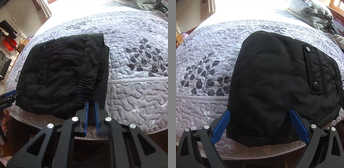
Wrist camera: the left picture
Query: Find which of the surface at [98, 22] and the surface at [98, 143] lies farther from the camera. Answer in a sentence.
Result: Measured from the camera, the farther of the surface at [98, 22] and the surface at [98, 143] is the surface at [98, 22].
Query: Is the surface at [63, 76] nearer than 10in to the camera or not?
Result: yes
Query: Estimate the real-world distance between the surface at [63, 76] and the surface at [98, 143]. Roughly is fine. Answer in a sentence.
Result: From the surface at [63, 76] to the surface at [98, 143] it is 7in.
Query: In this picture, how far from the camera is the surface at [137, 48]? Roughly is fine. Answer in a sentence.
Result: The camera is separated from the surface at [137, 48] by 8in.
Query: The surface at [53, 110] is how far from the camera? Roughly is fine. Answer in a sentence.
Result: In camera coordinates, the surface at [53, 110] has a depth of 6in.
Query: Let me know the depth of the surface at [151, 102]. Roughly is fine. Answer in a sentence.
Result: The surface at [151, 102] has a depth from the camera of 5in.
